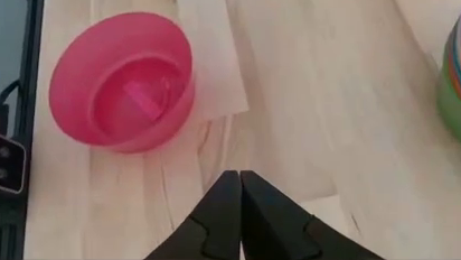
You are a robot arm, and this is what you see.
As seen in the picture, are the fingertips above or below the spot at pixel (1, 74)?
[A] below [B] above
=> A
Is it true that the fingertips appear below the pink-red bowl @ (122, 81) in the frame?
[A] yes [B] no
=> A
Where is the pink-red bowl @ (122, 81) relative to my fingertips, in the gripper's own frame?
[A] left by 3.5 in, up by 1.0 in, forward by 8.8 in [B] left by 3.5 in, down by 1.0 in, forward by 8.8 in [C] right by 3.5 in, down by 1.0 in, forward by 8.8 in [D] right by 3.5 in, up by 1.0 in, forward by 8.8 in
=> B
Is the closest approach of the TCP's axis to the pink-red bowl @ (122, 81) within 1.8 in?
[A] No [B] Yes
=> A
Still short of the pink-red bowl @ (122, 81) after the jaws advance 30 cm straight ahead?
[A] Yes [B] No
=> B
